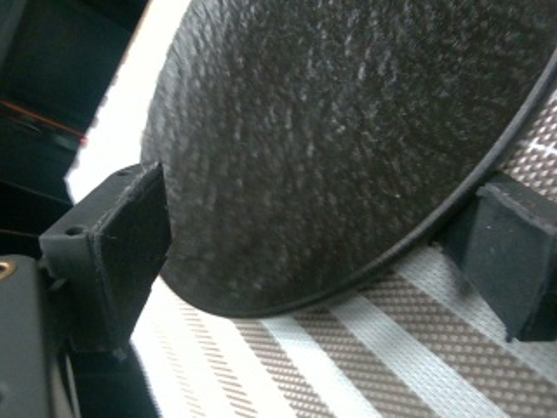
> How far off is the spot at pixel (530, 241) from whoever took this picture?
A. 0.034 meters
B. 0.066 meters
B
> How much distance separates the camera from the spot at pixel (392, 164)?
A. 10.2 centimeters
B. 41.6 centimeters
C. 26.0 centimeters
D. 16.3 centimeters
A
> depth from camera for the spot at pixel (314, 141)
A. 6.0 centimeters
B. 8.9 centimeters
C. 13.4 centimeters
C
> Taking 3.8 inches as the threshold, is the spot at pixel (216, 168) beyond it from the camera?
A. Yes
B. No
A
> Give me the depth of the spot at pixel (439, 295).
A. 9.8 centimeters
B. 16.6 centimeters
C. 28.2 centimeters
A
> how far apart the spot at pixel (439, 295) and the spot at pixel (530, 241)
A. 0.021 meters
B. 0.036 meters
B
